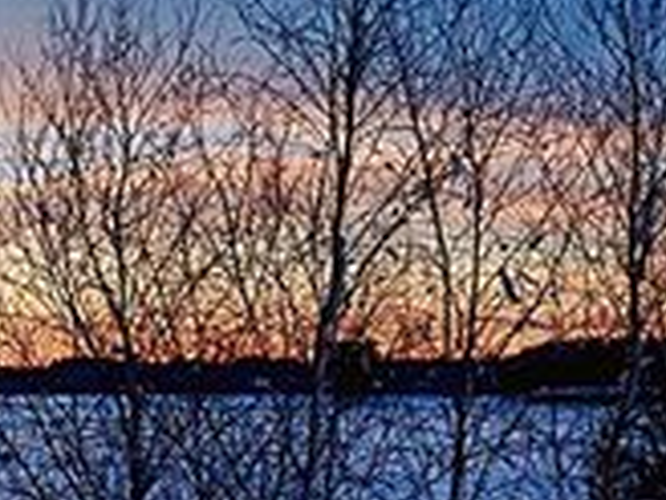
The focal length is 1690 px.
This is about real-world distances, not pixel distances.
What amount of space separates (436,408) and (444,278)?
831 mm

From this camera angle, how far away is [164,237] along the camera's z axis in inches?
444

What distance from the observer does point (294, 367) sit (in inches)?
436

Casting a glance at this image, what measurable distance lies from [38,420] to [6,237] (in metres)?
1.26

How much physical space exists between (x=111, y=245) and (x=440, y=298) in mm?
2178

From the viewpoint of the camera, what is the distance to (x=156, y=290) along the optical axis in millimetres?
11334

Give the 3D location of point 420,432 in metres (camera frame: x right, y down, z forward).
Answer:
(0.50, 1.13, 10.91)

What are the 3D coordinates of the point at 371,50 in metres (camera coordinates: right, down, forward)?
(0.21, -1.22, 10.50)

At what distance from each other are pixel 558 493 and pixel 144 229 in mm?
3300

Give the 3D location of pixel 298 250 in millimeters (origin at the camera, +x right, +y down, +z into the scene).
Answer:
(-239, -1, 10908)

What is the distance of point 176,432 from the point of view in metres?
11.0

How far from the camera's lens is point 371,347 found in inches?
431

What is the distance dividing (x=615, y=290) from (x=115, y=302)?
316 centimetres

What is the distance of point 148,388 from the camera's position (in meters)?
11.4

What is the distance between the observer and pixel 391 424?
1087cm

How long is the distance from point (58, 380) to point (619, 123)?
4.07 metres

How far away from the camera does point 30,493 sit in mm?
11184

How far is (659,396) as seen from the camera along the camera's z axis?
38.7ft
